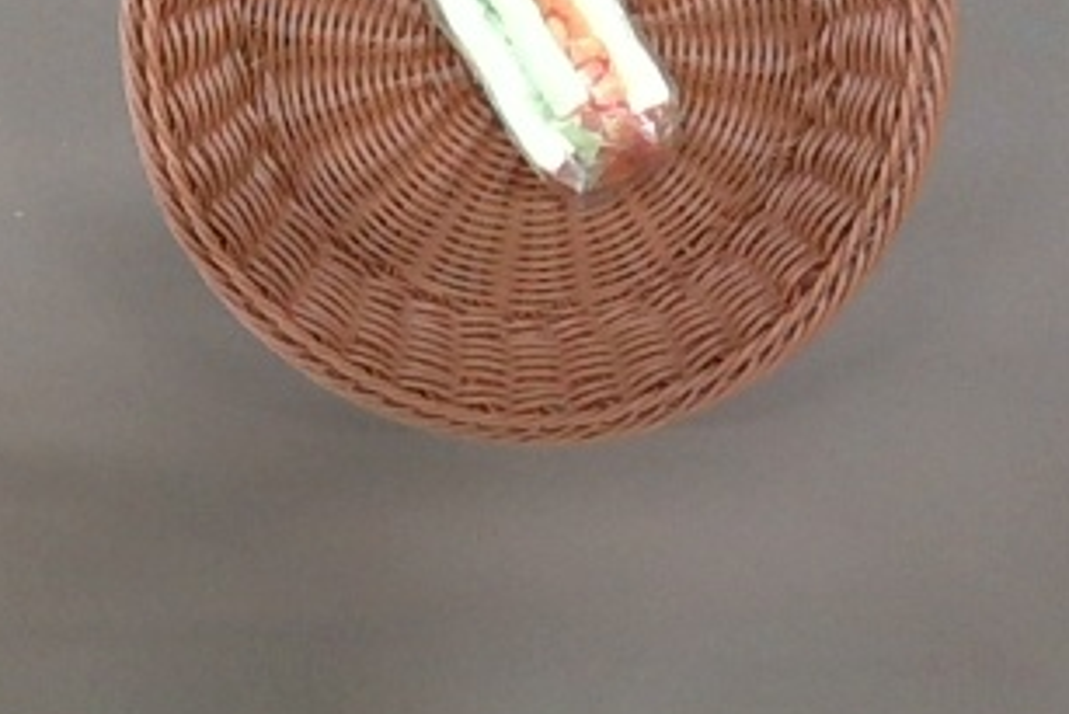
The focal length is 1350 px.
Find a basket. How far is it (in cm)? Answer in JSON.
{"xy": [342, 179], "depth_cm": 53.4}
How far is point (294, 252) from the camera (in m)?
0.53
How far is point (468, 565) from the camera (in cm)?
60.6
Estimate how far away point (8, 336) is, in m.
0.57
